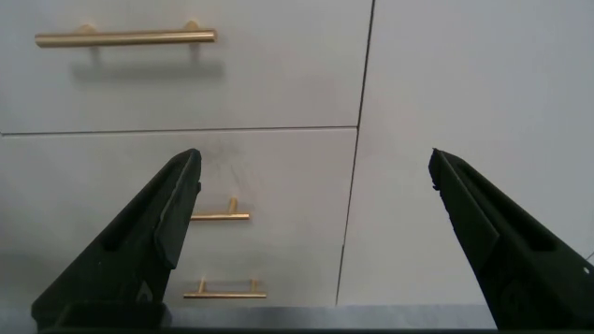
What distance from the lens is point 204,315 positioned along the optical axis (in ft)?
2.321

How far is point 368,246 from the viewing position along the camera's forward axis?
1.660 ft

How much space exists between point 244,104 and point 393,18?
16.0 cm

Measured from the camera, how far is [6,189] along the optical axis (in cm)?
39.1

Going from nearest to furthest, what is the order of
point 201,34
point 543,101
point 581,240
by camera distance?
point 201,34
point 543,101
point 581,240

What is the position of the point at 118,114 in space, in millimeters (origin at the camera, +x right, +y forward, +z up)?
(-188, 317, 55)

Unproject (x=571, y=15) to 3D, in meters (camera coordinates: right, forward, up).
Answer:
(0.235, 0.259, 0.130)

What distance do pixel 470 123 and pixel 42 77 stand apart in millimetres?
442

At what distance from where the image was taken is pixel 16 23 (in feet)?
0.827

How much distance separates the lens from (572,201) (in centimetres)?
44.4

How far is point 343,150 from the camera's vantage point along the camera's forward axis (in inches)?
14.15

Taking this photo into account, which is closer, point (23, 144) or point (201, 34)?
point (201, 34)

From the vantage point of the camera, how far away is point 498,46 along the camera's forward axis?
0.278 meters

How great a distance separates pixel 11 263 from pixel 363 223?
62.3cm

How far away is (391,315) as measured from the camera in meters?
0.699

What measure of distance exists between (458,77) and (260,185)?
25.5cm

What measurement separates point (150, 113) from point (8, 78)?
0.128 metres

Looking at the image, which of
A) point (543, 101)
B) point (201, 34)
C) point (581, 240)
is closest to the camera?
point (201, 34)

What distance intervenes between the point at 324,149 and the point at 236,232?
204mm

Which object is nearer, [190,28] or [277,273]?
[190,28]

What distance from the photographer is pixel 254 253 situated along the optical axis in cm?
50.5

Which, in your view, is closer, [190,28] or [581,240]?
[190,28]

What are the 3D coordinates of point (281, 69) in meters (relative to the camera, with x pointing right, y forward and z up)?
(-0.015, 0.289, 0.093)
